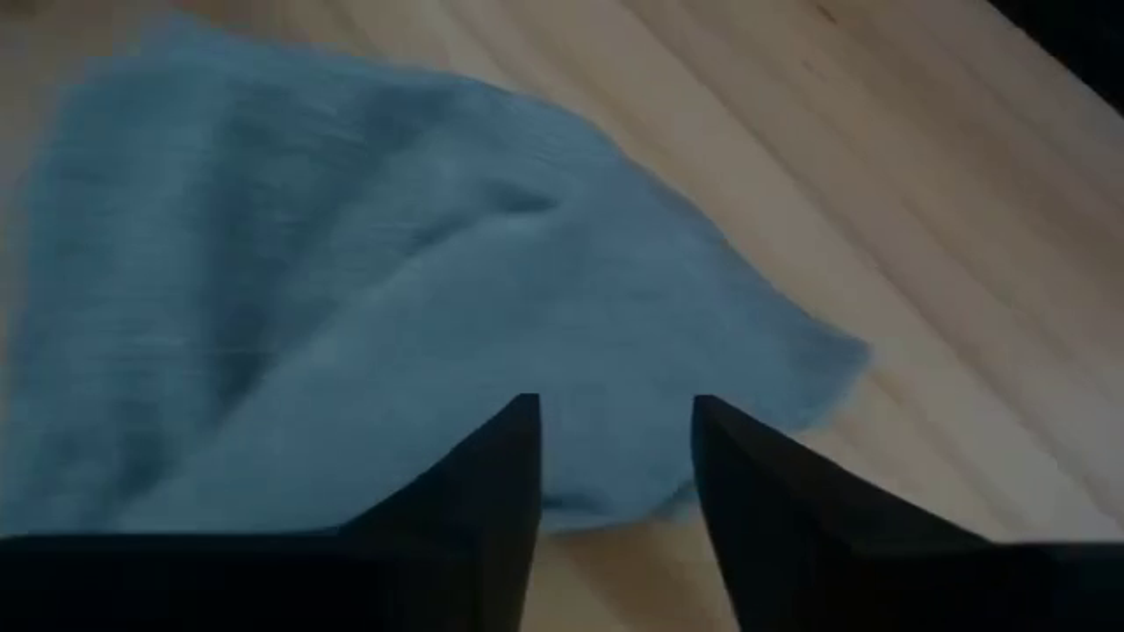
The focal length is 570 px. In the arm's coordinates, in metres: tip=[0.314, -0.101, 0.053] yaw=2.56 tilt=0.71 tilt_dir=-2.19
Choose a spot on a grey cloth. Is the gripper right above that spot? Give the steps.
Grey cloth: pixel (404, 280)
Where the gripper would land: (594, 450)
Error right in the image ≈ -0.057 m
Error up in the image ≈ 0.049 m
Image right, in the arm's axes = (cos(yaw), sin(yaw)) = (cos(2.56), sin(2.56)) = (-0.836, 0.549)
Image up, in the arm's axes = (-sin(yaw), cos(yaw)) = (-0.549, -0.836)
Move = error right * image right + error up * image up = -0.057 * (-0.836, 0.549) + 0.049 * (-0.549, -0.836) = (0.021, -0.072) m
Goal = tip + move = (0.314, -0.101) + (0.021, -0.072) = (0.335, -0.173) m
Length of the move = sqrt(0.021^2 + (-0.072)^2) = 0.075 m
Lined up (within 0.02 m)? 0.075 >= 0.02, so no
